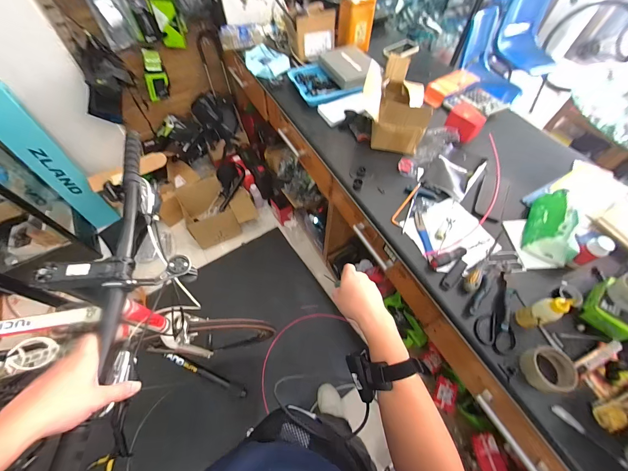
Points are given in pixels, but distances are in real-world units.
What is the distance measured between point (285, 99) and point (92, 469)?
1736 millimetres

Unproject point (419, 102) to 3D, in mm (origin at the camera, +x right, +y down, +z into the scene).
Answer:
(364, -460, 940)

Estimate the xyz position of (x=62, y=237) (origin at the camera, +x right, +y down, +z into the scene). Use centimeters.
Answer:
(-140.7, 1.1, 152.2)

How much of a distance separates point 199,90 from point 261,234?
0.970 m

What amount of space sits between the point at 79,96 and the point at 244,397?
1692 mm

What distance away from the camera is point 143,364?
1.244m

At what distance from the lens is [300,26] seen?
43.00 inches

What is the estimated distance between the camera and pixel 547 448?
0.581 meters

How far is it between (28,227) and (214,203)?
3.015 feet

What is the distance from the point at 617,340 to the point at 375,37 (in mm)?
1577

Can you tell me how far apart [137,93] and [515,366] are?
76.52 inches

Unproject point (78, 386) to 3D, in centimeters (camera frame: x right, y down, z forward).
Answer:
(-28.7, 18.4, 33.2)

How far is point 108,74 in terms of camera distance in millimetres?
1229

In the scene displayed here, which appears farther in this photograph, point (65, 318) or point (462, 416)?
point (462, 416)

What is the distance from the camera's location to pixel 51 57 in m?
1.244

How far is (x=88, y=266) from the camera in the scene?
0.428m

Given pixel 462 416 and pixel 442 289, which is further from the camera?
pixel 462 416

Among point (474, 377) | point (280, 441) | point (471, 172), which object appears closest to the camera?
point (280, 441)

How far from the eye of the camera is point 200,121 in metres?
1.753

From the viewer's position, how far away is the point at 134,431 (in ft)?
3.999

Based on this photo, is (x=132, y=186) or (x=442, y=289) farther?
(x=442, y=289)

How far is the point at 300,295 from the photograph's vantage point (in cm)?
163.9

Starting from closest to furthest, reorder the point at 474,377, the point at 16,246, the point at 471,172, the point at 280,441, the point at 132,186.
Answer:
the point at 280,441
the point at 132,186
the point at 474,377
the point at 471,172
the point at 16,246
